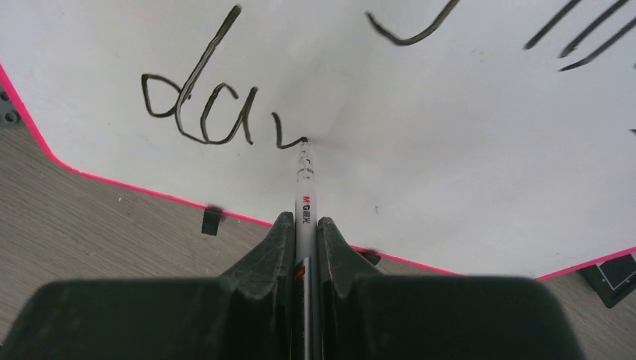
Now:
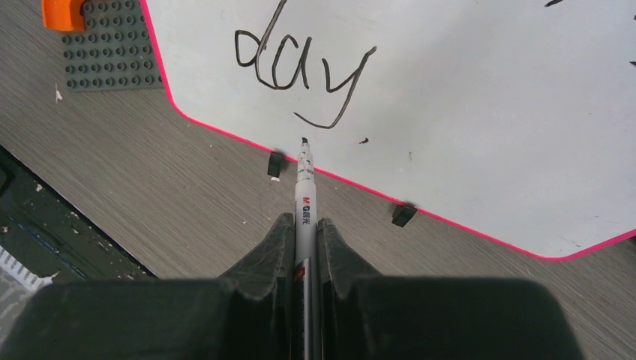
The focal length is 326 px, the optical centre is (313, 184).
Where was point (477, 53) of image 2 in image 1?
[473, 115]
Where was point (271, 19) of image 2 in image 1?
[198, 64]
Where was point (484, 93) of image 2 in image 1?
[473, 153]
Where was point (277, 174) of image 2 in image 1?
[214, 231]
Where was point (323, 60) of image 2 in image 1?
[274, 114]
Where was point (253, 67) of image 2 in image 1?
[173, 118]
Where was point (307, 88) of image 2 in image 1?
[251, 143]
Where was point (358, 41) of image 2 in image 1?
[325, 95]
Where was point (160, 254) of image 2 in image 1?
hidden
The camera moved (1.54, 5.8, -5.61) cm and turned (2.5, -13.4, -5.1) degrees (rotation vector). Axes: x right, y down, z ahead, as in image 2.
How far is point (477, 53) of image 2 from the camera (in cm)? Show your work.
Same point in image 1: (473, 115)
Lens distortion: small
Without the rotation = (473, 115) rotated by (-2.5, 13.4, 5.1) degrees = (586, 140)
Parallax in x = 586 − 477 = 109 px
Pixels from centre = 586 − 313 = 273 px
Depth = (focal length × move right − pixels from centre × move ahead) / parallax = (326 × 1.54 − 273 × (-5.61)) / 109 = (502.04 − (-1531.53)) / 109 = 2033.57 / 109 = 18.7 cm
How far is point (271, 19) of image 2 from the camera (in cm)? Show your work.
Same point in image 1: (198, 64)
Lens distortion: small
Without the rotation = (198, 64) rotated by (-2.5, 13.4, 5.1) degrees = (289, 79)
Parallax in y = 79 − 19 = 60 px
Pixels from centre = 79 − 184 = -105 px
Depth = (focal length × move down − pixels from centre × move ahead) / parallax = (326 × 5.8 − (-105) × (-5.61)) / 60 = (1890.8 − 589.05) / 60 = 1301.75 / 60 = 21.7 cm
